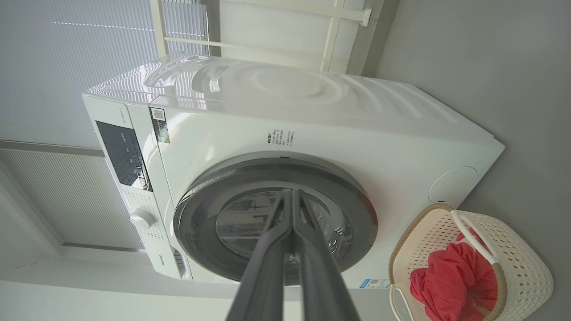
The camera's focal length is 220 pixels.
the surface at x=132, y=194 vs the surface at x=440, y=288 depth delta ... 8 cm.
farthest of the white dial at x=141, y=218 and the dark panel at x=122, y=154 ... The white dial.
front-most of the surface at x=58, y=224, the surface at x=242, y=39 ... The surface at x=242, y=39.
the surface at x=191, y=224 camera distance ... 47 cm.
